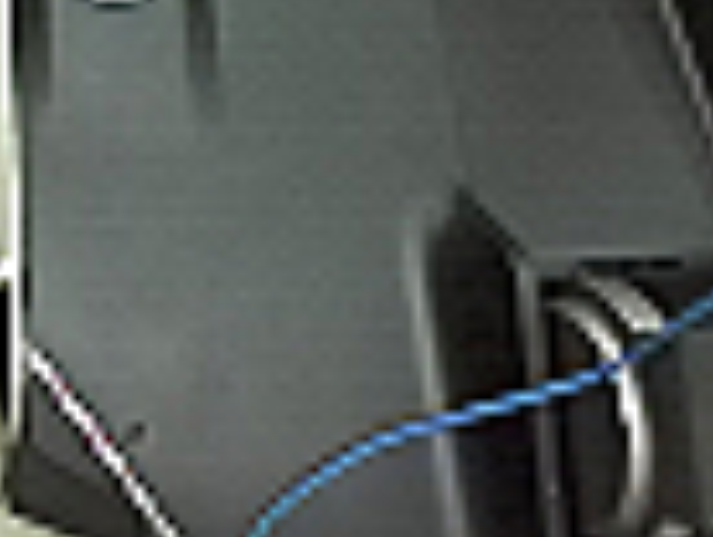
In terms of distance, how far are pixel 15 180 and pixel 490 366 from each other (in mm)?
237

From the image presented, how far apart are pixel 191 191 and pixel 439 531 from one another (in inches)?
7.55

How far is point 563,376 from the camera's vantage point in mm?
417

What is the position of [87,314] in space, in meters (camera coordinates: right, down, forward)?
(-0.121, 0.021, 0.413)

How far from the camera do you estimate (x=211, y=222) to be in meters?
0.44

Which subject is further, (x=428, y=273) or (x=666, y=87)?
(x=666, y=87)

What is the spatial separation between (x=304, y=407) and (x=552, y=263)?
0.15m

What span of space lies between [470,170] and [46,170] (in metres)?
0.22

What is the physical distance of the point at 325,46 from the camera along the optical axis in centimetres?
47.4

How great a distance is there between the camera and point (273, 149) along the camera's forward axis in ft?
1.49

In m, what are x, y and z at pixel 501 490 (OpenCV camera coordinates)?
(0.064, 0.099, 0.437)

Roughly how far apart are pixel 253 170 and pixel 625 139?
0.772ft

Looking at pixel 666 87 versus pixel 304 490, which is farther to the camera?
pixel 666 87

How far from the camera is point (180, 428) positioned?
413 millimetres

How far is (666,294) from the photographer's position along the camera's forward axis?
0.41 m

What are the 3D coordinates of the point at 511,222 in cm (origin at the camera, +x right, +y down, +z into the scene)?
(8.2, -2.6, 51.3)

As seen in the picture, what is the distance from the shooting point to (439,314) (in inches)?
17.92

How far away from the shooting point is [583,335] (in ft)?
1.34

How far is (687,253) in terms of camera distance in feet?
1.81

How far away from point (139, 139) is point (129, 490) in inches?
6.30
